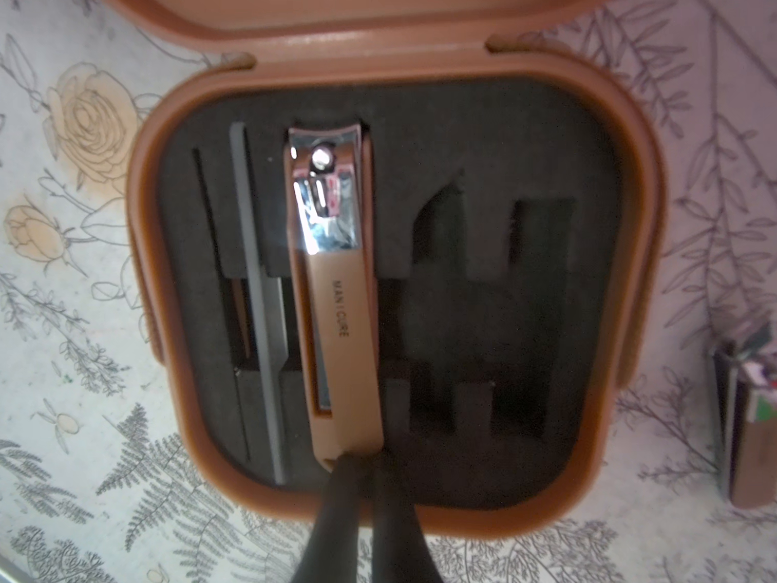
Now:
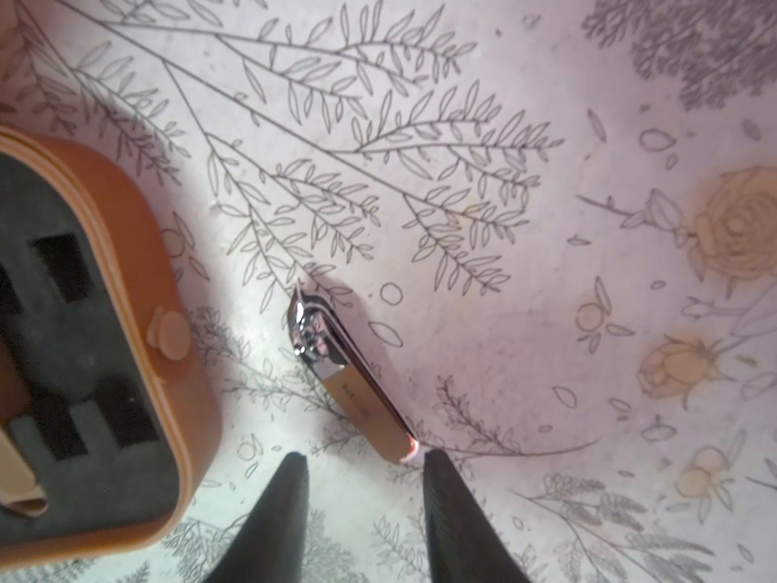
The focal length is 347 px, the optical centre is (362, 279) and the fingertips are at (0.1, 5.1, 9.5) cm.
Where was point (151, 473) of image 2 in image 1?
[513, 470]
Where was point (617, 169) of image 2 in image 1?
out of view
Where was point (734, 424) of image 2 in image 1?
out of view
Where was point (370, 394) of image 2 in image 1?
out of view
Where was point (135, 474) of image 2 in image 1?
[493, 466]
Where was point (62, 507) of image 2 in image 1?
[393, 476]
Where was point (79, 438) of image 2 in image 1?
[451, 415]
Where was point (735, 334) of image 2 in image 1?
out of view
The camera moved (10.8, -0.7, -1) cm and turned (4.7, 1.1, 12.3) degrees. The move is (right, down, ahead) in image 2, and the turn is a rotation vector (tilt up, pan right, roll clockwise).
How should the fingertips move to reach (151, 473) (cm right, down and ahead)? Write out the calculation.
Match in image 1: (513, 470)
Lens distortion: small
Corrected for the turn = (513, 470) rotated by (-4.7, -1.1, -12.3) degrees = (553, 469)
Disparity in x = 553 - 151 = 402 px
Pixels from centre = 553 - 362 = 191 px
Depth = (focal length · move right - pixels from centre · move ahead) / disparity = (347 · 10.8 - 191 · (-1)) / 402 = (3747.6 - (-191)) / 402 = 3938.6 / 402 = 9.8 cm
Right of the camera ≈ -6.0 cm
Down from the camera ≈ 5.1 cm
Offset = (right, down, depth) - fingertips = (-6.0, 5.1, 9.8) - (0.1, 5.1, 9.5) = (-6.1, 0.0, 0.3) cm
Between the fingers? no
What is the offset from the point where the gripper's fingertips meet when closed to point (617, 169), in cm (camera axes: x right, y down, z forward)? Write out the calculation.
Match in image 1: out of view, so can't triangulate
Depth by eye ≈ 8.8 cm
Right of the camera ≈ 6.5 cm
Down from the camera ≈ -2.6 cm
Offset = (right, down, depth) - fingertips = (6.5, -2.6, 8.8) - (0.1, 5.1, 9.5) = (6.4, -7.7, -0.7) cm
Between the fingers? no
